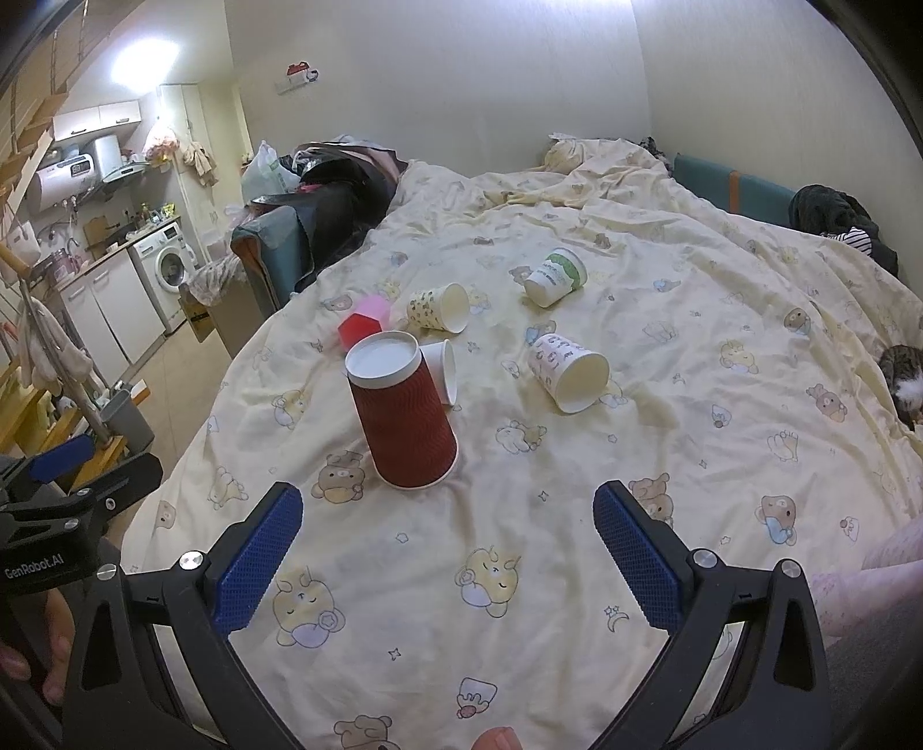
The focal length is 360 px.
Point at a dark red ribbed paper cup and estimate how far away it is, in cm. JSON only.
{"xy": [408, 433], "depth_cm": 27.7}
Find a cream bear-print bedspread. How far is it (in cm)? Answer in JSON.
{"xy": [431, 618], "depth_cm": 20.6}
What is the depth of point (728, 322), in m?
0.40
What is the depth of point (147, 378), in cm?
167.7
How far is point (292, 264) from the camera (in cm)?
66.9
